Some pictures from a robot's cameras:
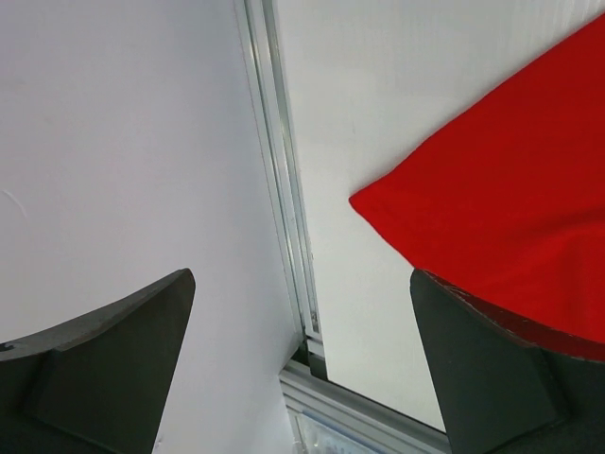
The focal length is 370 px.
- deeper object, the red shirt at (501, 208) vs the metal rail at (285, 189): the metal rail
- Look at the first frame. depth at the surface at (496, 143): 19.8 centimeters
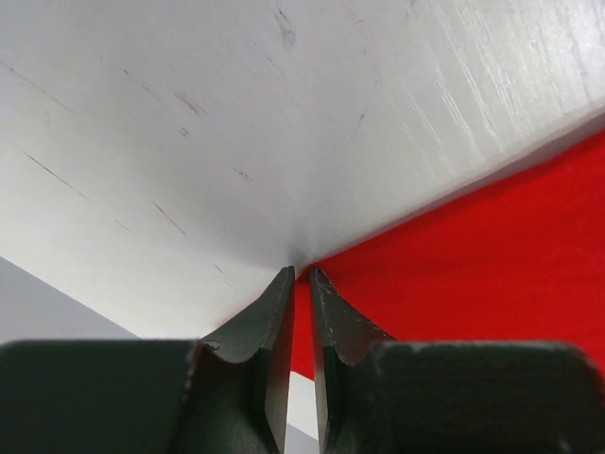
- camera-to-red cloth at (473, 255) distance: 12.2 centimeters
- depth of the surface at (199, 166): 12.2 centimeters
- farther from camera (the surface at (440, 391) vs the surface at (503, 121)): the surface at (503, 121)
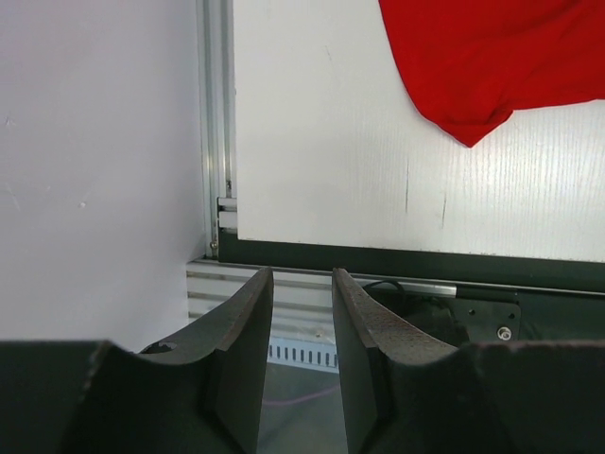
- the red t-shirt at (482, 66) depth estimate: 36.8 centimeters
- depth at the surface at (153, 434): 4.1 centimeters
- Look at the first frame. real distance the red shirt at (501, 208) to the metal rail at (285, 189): 18.1 centimeters
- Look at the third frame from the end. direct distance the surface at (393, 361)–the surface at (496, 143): 22.8 centimeters
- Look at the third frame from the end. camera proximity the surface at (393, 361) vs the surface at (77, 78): the surface at (77, 78)
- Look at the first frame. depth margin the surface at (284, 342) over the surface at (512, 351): 40.6 centimeters
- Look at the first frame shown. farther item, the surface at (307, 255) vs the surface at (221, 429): the surface at (221, 429)
